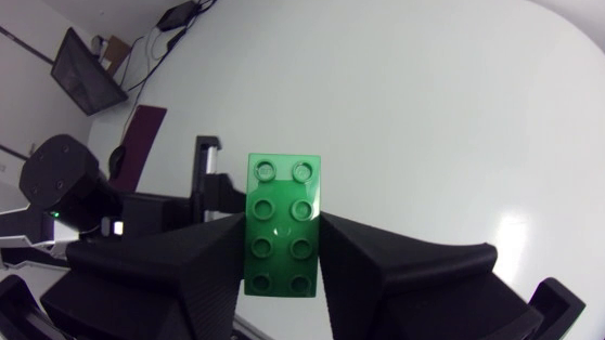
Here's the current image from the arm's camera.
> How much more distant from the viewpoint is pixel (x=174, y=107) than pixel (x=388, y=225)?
About 307mm.
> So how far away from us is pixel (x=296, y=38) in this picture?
About 520mm.
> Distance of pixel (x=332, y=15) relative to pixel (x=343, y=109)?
About 270mm.
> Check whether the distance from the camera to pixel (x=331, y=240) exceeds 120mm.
No.
